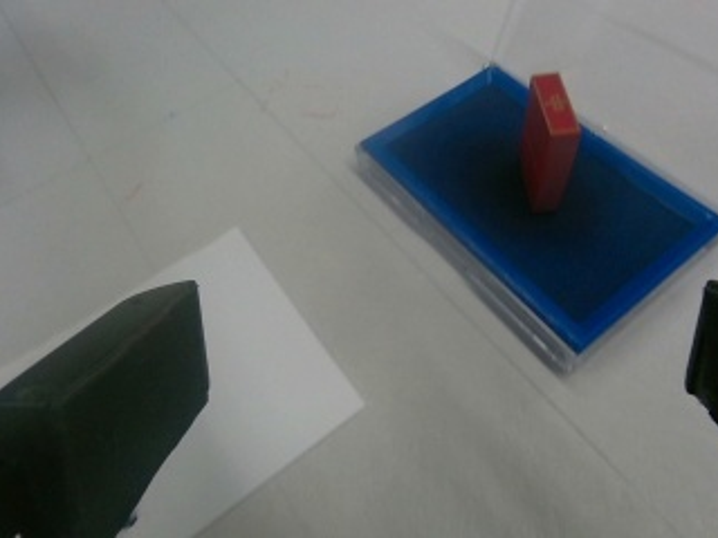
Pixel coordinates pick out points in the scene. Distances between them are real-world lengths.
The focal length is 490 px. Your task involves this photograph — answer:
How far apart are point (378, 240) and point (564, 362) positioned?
0.092m

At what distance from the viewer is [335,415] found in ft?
0.583

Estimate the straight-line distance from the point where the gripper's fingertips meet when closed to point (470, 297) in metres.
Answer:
0.087

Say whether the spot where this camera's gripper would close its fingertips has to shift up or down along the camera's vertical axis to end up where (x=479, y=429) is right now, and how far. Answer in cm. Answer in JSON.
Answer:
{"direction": "down", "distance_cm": 5.0}

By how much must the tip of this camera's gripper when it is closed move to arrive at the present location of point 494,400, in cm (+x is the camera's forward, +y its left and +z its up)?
(6.0, -3.0, -4.1)

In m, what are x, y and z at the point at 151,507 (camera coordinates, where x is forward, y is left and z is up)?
(0.172, 0.070, -0.082)

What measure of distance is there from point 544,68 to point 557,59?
11 mm

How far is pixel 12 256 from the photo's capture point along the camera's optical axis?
0.801ft

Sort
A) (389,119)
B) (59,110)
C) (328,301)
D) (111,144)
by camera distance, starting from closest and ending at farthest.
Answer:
(328,301)
(389,119)
(111,144)
(59,110)

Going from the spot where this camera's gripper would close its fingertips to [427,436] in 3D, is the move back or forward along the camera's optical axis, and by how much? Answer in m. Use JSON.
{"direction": "forward", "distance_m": 0.057}

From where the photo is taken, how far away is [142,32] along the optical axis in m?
0.331

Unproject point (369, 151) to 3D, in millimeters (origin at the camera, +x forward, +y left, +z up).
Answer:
(222, -5, 54)

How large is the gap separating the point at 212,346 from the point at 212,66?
0.186 m

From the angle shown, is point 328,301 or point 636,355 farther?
point 328,301

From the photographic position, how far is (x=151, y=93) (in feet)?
0.970

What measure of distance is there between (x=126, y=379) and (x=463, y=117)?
197 mm

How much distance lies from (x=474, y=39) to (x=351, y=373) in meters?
0.210

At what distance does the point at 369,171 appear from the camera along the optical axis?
0.234 m

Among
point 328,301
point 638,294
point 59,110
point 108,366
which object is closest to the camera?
point 108,366

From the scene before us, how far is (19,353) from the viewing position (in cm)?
21.5

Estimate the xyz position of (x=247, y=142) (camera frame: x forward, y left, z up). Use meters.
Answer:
(0.261, 0.057, 0.066)

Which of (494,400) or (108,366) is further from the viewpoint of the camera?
(494,400)

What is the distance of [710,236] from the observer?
17.3 centimetres

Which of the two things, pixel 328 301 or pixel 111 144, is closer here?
pixel 328 301

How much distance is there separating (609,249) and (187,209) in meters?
0.190

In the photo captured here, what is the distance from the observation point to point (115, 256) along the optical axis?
0.235 metres

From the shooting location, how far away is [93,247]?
240mm
